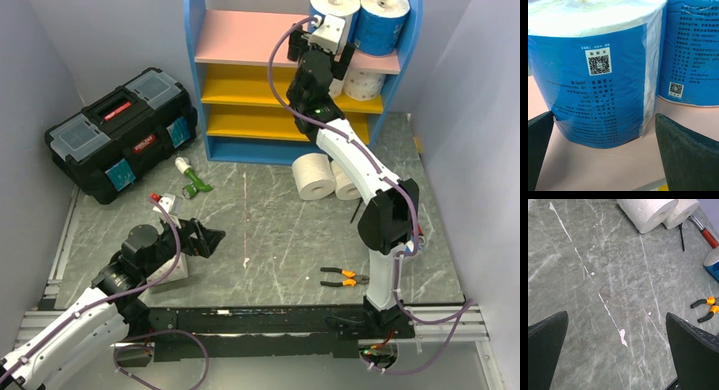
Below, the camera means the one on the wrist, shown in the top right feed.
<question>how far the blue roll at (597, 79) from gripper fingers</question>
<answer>That's about 5.5 centimeters.</answer>
